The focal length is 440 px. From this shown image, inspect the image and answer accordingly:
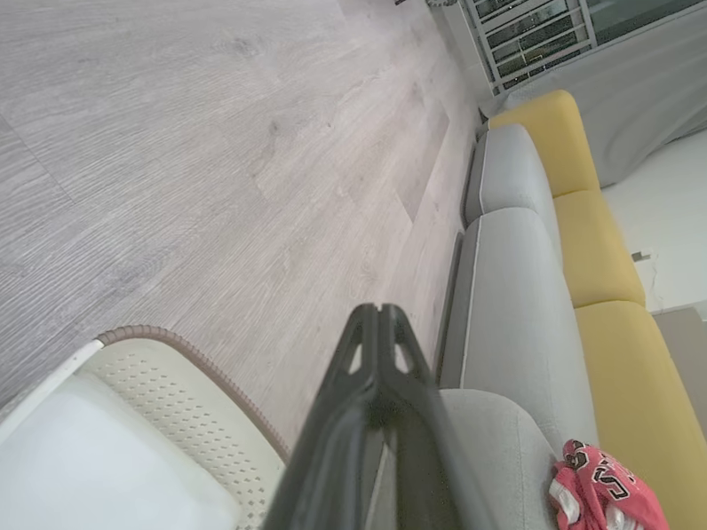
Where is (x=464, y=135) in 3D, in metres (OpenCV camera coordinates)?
(0.697, -0.820, 2.674)

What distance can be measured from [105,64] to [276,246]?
0.379 meters

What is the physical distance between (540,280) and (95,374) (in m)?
1.271

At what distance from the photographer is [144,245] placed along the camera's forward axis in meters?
0.595

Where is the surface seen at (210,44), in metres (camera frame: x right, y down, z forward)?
(-0.268, -0.413, 0.825)

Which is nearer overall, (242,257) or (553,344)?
(242,257)

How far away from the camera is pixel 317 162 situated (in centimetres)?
104.2

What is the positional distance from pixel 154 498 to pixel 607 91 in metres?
3.813

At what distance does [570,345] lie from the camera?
132.0 cm

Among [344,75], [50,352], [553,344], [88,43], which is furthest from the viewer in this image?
[344,75]

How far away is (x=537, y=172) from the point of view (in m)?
2.211

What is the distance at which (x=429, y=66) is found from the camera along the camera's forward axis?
2375 millimetres

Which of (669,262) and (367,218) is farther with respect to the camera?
(669,262)

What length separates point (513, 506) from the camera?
569 millimetres

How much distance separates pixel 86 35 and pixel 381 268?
78.5 cm

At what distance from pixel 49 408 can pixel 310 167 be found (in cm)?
72.4

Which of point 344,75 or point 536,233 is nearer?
point 344,75

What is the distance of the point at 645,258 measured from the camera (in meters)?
2.471

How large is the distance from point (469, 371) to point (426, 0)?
2639mm

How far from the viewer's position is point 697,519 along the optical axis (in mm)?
1074

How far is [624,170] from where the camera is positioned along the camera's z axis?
3273 millimetres

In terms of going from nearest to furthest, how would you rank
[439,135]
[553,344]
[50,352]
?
[50,352]
[553,344]
[439,135]

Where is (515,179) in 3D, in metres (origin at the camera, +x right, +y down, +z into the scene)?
(0.759, -0.404, 1.981)
